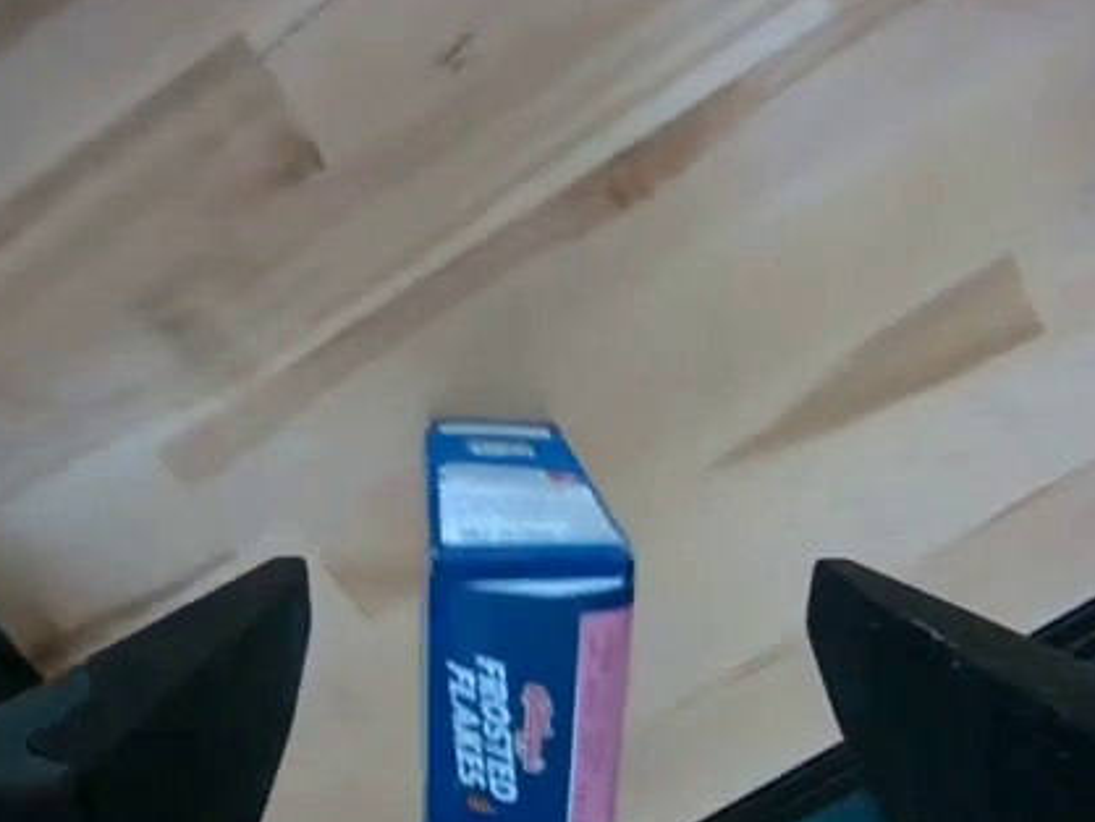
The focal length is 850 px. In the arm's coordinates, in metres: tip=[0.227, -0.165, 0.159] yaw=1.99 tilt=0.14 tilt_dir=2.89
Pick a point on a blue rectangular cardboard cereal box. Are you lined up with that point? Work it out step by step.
Blue rectangular cardboard cereal box: at (527, 637)
Going straight down, the gripper lands at: (479, 385)
Offset right in the picture ≈ 0.000 m
Offset up in the picture ≈ -0.029 m
Picture right, in the arm's axes = (cos(yaw), sin(yaw)) = (cos(1.99), sin(1.99)) = (-0.407, 0.913)
Picture up, in the arm's axes = (-sin(yaw), cos(yaw)) = (-0.913, -0.407)
Move = offset right * picture right + offset up * picture up = 0.000 * (-0.407, 0.913) + (-0.029) * (-0.913, -0.407) = (0.026, 0.012) m
New position = tip + move = (0.227, -0.165) + (0.026, 0.012) = (0.253, -0.153) m
Length of the move = sqrt(0.026^2 + 0.012^2) = 0.029 m
Lined up (within 0.02 m)? 0.029 >= 0.02, so no
